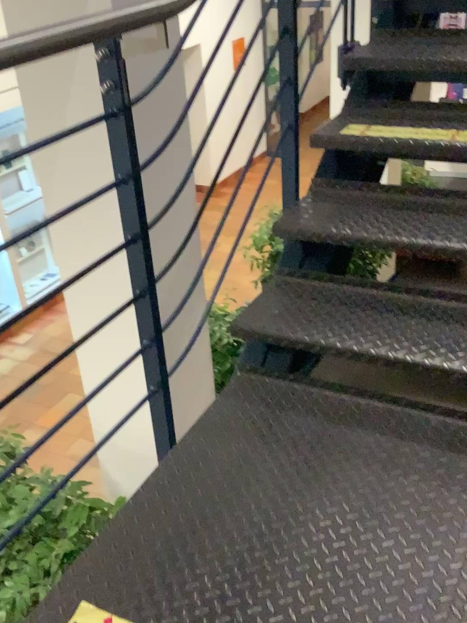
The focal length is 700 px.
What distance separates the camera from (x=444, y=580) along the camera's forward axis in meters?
1.34

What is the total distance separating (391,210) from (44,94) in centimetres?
177

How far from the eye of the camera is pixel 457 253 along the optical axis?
6.23 ft

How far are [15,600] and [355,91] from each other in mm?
2638

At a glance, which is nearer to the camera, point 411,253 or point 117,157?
point 117,157

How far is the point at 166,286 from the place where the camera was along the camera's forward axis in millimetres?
3275

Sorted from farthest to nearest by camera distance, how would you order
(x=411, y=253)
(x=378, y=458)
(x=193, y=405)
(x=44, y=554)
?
(x=193, y=405)
(x=44, y=554)
(x=411, y=253)
(x=378, y=458)

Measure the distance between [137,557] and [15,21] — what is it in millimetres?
2423

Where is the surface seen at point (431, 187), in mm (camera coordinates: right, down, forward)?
(588, -368, 2123)

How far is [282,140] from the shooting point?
221cm

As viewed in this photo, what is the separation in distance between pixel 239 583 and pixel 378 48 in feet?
5.94

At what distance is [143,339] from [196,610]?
0.62 m

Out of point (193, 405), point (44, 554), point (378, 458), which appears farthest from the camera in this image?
point (193, 405)

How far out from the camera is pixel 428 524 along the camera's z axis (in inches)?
57.9

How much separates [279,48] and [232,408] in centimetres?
107

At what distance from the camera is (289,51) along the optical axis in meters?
2.12

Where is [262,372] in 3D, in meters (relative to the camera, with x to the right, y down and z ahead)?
(0.08, 0.17, 1.95)

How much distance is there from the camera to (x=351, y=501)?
1546mm

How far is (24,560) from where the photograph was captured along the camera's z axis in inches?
126

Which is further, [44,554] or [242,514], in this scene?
[44,554]

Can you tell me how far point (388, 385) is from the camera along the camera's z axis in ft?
5.94

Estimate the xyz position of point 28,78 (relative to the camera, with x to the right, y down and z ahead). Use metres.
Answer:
(-0.89, -1.01, 3.10)
